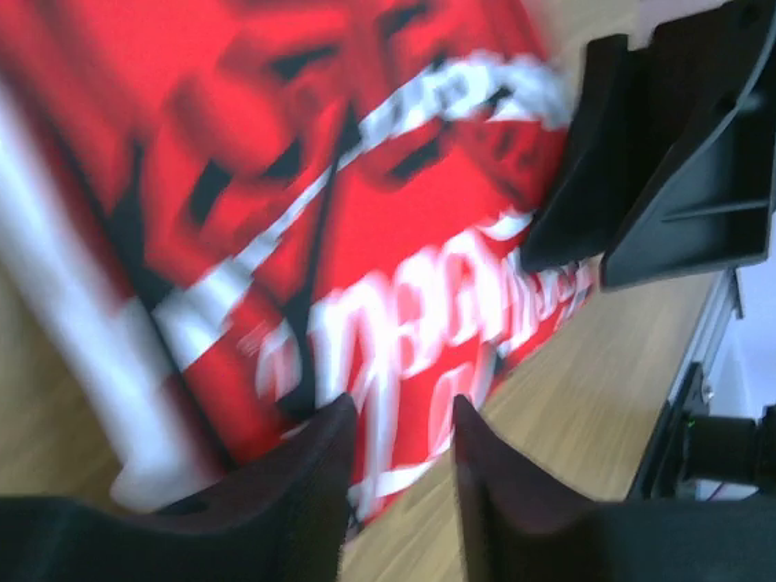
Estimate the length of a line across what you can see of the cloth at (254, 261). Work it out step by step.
Actual span ~ 17.5 cm
Edge pixels: (6, 261), (518, 261)
Apparent span = 518 - 6 = 512 px
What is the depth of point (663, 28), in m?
0.238
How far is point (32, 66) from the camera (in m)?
0.114
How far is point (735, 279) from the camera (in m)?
0.715
